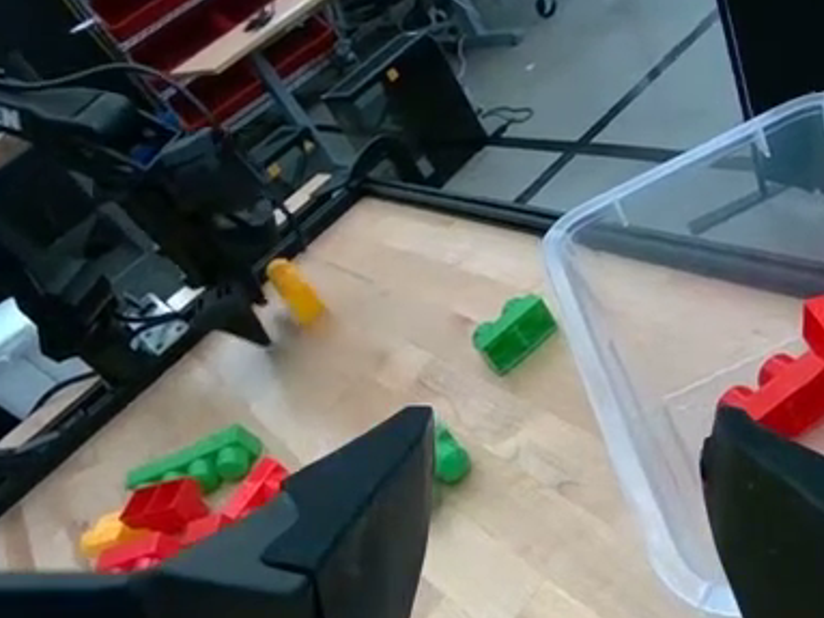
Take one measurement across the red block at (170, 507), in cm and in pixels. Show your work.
Real size: about 6.7 cm
Endpoints: (121, 520), (203, 499)
Size in pixels = sqrt((203 - 121)^2 + (520 - 499)^2) = 85 px
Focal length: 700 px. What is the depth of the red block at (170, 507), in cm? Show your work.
Distance = focal length * real size / size in pixels = 700 * 6.7 / 85 = 55.2 cm
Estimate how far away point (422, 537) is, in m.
0.09
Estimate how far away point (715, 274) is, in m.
0.52
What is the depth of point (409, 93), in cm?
278.8
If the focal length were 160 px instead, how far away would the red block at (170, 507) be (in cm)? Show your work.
Distance = focal length * real size / size in pixels = 160 * 6.7 / 85 = 12.6 cm
